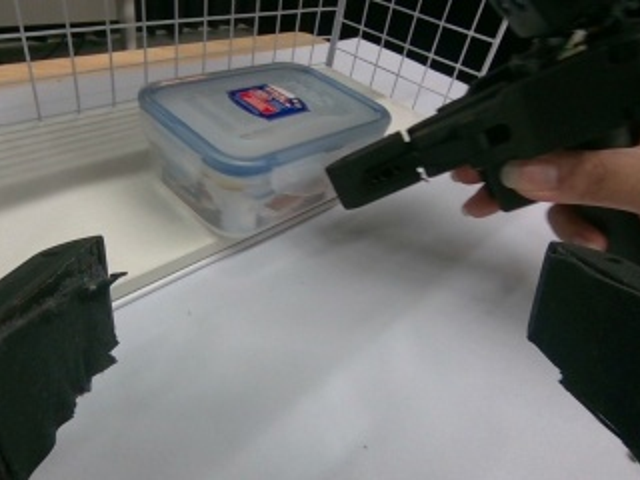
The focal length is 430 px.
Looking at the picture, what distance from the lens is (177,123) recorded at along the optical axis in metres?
0.200

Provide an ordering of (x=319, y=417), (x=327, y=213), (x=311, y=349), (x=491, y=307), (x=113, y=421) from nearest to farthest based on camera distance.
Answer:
(x=113, y=421) < (x=319, y=417) < (x=311, y=349) < (x=491, y=307) < (x=327, y=213)

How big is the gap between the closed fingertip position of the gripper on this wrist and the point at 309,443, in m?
0.087

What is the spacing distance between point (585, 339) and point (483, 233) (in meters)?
0.226

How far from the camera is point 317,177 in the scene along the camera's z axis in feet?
0.721

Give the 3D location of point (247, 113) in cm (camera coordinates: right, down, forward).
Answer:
(-3.8, -6.5, 21.8)

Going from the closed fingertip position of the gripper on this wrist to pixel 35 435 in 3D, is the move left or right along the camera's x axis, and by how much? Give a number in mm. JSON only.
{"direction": "left", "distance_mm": 43}

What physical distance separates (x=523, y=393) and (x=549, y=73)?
137 mm

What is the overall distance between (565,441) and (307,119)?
186 millimetres

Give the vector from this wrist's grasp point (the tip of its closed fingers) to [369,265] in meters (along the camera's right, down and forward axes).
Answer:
(0.028, 0.008, 0.137)

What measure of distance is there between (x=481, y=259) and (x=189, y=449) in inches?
7.98

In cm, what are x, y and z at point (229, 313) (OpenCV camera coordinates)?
(-4.3, 3.4, 20.1)

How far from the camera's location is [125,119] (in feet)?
0.936

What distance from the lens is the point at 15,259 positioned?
0.177m

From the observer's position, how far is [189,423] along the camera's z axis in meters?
0.158

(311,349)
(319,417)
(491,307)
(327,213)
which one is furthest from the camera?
(327,213)

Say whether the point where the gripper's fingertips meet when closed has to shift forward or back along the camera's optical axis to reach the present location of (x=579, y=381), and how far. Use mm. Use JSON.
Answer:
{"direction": "back", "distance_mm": 28}

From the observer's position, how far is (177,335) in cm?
18.6

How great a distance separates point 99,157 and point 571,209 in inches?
10.05

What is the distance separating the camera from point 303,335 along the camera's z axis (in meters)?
0.202

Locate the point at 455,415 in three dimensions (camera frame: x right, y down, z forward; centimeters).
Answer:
(5.6, 7.4, 18.8)

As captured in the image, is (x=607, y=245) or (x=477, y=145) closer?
(x=477, y=145)

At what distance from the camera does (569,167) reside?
0.553 ft

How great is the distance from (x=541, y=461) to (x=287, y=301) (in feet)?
0.408

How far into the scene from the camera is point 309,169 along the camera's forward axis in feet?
0.695

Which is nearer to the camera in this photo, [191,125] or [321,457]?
[321,457]

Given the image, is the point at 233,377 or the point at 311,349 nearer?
the point at 233,377
